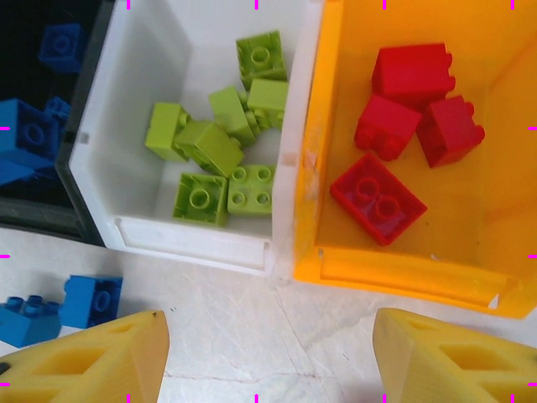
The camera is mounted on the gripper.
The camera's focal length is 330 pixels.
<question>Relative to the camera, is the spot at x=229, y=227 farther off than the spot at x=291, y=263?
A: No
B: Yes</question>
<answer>B</answer>
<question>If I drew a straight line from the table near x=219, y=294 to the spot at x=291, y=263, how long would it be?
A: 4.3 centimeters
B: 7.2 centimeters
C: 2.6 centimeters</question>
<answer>B</answer>
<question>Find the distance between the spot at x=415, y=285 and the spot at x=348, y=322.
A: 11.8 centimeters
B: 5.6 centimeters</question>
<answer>B</answer>
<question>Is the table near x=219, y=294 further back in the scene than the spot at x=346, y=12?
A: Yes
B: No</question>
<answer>A</answer>
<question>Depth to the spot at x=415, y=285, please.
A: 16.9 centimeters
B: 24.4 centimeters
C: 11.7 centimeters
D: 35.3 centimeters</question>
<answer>A</answer>
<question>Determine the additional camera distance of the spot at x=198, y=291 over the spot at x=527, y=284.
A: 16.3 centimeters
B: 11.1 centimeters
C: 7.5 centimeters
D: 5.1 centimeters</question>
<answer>C</answer>
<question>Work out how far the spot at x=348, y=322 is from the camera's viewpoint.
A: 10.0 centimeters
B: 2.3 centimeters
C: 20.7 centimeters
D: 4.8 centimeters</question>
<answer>C</answer>
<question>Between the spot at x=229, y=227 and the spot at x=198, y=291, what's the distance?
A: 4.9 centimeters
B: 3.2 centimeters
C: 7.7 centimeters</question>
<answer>A</answer>
